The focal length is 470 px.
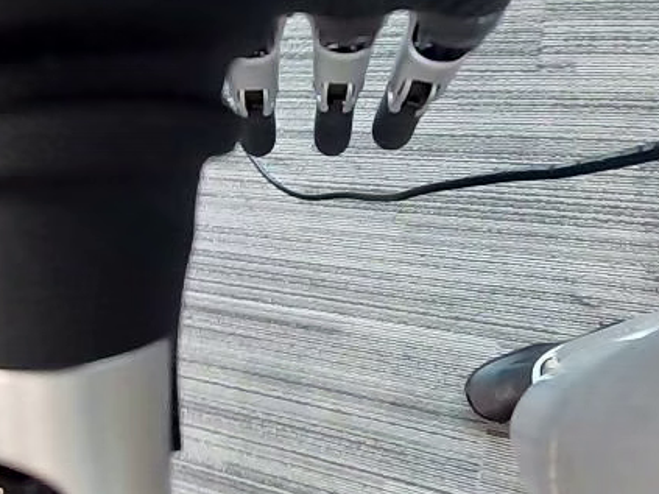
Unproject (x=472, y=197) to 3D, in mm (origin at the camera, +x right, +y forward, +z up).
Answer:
(166, 590, 59)

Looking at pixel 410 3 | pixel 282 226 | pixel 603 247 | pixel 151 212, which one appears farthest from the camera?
pixel 282 226

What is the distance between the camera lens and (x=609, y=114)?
0.572 m

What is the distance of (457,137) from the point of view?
0.604 m

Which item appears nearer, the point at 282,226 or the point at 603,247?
the point at 603,247

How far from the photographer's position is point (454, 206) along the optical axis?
593mm

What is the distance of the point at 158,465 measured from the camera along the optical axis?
5.9cm

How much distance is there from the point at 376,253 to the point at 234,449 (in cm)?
31.8

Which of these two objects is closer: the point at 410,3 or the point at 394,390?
the point at 410,3

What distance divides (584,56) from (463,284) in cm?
29.1

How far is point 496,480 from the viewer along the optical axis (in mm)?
541

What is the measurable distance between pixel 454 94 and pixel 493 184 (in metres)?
0.123

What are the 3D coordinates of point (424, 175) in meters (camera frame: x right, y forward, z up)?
(0.114, 0.606, 0.088)

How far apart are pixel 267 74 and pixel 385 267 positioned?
1.536ft

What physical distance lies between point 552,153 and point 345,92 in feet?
1.540

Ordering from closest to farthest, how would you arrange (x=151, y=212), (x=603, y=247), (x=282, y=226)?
(x=151, y=212) → (x=603, y=247) → (x=282, y=226)

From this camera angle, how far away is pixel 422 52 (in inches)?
5.18

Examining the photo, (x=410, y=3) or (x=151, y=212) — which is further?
(x=410, y=3)

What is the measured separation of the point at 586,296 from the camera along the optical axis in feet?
1.808

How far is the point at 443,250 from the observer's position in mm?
588

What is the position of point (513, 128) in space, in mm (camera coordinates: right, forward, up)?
(211, 592, 138)

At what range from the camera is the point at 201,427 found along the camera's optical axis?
621 mm

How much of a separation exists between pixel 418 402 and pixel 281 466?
0.627 feet
